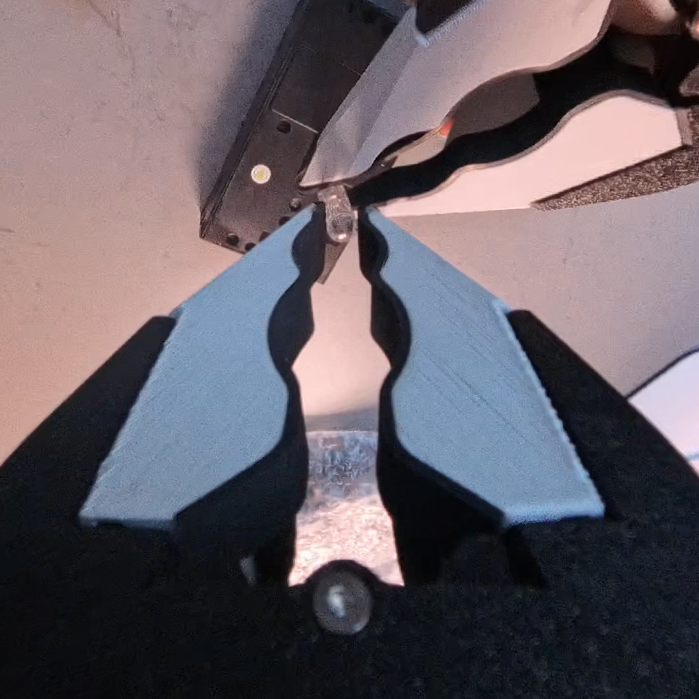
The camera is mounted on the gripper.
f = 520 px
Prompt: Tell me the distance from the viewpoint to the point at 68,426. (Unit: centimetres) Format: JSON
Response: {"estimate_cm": 7.7}

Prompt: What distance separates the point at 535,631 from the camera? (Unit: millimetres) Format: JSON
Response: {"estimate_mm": 55}

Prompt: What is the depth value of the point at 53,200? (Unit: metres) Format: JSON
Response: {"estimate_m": 0.200}

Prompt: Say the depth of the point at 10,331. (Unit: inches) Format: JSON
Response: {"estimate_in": 9.1}

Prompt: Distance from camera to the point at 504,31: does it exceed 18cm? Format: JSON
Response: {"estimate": false}

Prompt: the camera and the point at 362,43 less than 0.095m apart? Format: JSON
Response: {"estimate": false}

